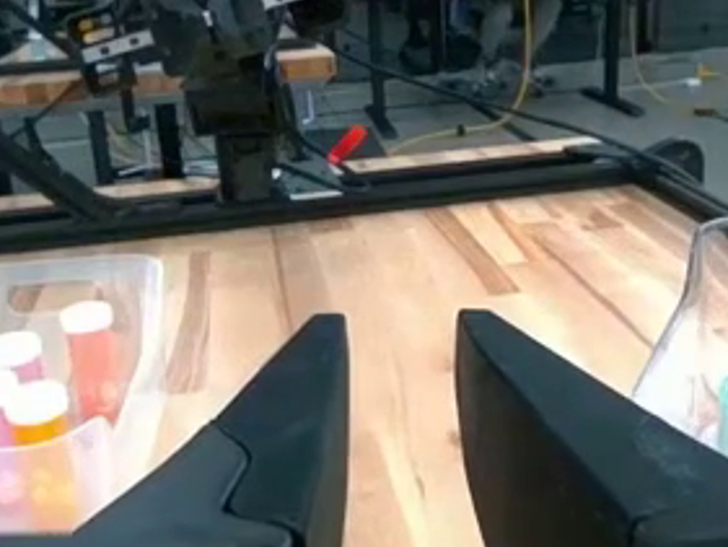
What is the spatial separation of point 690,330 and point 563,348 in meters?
0.148

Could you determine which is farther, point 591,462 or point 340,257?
point 340,257

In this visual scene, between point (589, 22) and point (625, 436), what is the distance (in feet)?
16.874

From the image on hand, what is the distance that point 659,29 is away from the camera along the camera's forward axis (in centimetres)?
487.6

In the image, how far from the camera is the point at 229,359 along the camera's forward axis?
520 mm

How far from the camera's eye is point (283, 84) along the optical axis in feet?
2.375

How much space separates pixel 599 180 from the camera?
2.577 ft

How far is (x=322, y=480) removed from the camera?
0.072 meters

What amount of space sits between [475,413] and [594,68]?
5.171 meters

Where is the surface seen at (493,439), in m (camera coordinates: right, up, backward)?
(0.013, -0.017, -0.091)

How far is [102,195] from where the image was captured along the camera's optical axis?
0.745 metres

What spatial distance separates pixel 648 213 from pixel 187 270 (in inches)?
14.91

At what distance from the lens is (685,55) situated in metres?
4.946

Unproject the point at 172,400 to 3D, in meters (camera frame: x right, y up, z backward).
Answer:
(-0.109, -0.071, -0.480)

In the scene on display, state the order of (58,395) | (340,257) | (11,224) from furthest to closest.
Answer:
(11,224) → (340,257) → (58,395)

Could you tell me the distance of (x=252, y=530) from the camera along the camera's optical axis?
5.8cm

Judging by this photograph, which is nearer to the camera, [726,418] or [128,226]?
[726,418]

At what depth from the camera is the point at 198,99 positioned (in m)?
0.701

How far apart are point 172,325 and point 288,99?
25.4 centimetres

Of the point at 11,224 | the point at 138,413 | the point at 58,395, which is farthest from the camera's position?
the point at 11,224

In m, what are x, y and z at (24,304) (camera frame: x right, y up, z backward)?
(-0.229, -0.020, -0.562)

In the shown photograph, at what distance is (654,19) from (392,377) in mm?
4905

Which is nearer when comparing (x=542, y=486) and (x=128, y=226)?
(x=542, y=486)
